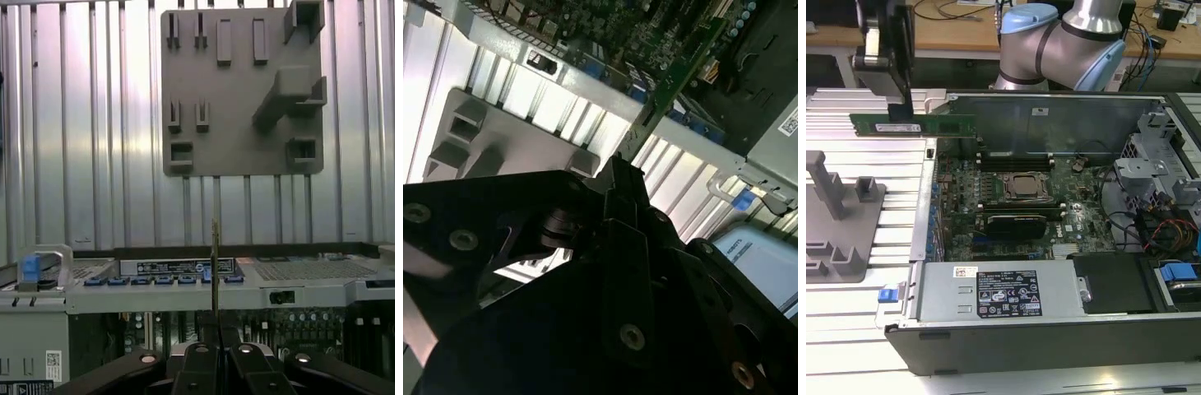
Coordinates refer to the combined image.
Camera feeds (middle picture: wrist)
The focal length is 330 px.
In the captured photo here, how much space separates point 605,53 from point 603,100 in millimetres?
98

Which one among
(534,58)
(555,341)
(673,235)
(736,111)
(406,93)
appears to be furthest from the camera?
(406,93)

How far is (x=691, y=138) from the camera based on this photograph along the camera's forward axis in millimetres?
248

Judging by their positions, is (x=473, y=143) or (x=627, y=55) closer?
(x=627, y=55)

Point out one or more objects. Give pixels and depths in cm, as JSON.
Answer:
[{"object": "ram", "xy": [672, 78], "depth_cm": 16.8}]

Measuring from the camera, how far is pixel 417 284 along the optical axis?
70 mm

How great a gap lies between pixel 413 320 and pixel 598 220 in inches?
2.62

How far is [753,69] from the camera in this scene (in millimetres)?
306

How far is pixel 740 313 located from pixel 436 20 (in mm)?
409

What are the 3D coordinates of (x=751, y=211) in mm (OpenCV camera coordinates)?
(230, 21, 493)

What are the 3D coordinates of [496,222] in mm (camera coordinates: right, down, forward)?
(-27, 6, 84)

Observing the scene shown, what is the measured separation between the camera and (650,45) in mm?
353

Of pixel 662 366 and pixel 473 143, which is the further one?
pixel 473 143

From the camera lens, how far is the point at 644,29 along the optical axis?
344 mm

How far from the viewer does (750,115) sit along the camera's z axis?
28.0 cm

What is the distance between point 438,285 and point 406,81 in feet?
1.34

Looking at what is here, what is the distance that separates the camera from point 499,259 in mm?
97

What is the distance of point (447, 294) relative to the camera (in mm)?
71
